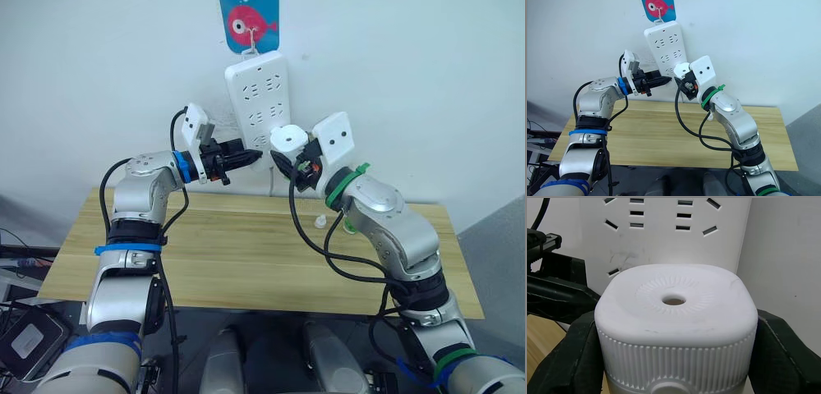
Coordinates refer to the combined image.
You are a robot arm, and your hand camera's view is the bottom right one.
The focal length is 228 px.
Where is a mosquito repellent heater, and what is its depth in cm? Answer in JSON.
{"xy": [674, 325], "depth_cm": 6.7}
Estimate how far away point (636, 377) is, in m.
0.071
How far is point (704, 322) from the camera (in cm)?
6.9
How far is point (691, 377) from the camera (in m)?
0.068
